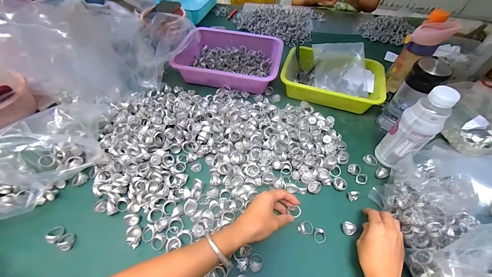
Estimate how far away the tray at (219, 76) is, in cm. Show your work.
Endpoints: (170, 59), (276, 77)
Real size: about 33.1 cm
Size in pixels = sqrt((276 - 170)^2 + (77 - 59)^2) = 108 px
Focal length: about 220 px
Depth = focal length * real size / size in pixels = 220 * 33.1 / 108 = 67.4 cm
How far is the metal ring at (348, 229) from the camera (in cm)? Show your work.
Endpoints: (341, 228), (357, 228)
Real size: about 3.0 cm
Size in pixels = 357 - 341 = 16 px
Depth = focal length * real size / size in pixels = 220 * 3.0 / 16 = 41.2 cm
